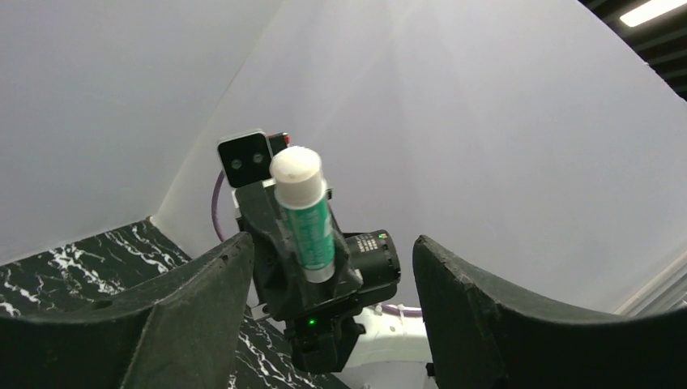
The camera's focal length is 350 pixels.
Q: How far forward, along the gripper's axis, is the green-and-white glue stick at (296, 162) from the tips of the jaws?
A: 0.6cm.
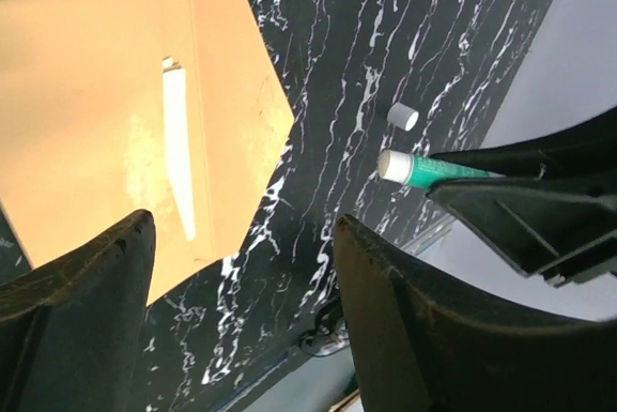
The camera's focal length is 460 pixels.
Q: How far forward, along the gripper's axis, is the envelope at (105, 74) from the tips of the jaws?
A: 7.7cm.
